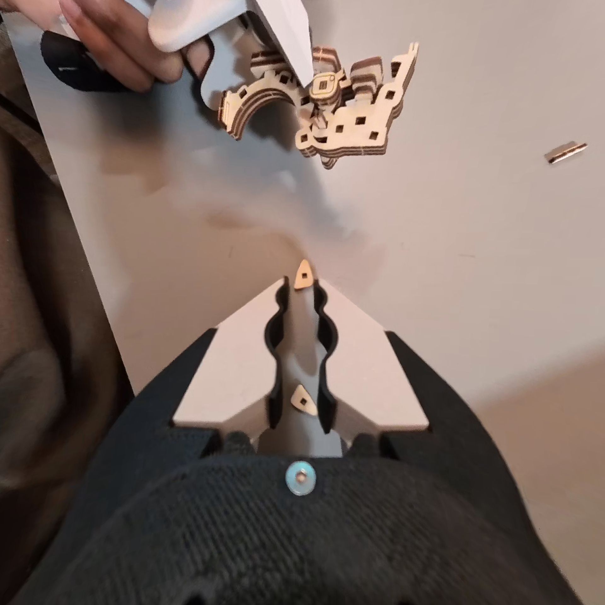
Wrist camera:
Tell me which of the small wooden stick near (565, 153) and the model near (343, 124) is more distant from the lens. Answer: the small wooden stick
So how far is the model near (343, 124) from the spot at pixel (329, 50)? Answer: 30 millimeters
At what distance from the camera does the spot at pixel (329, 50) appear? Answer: 106 millimeters
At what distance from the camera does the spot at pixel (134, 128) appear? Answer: 176 millimeters
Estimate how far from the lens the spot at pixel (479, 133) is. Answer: 162 millimeters
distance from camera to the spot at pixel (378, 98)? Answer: 101 millimeters
